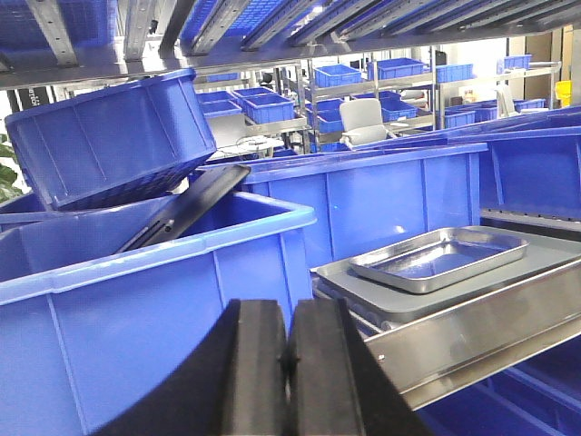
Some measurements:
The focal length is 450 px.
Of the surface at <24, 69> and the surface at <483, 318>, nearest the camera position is the surface at <483, 318>.
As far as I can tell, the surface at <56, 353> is 36.0 centimetres from the camera.
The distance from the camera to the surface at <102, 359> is 37.6 centimetres.
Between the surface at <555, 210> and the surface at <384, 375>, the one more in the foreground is the surface at <384, 375>.
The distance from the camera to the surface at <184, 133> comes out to 88.8 centimetres.
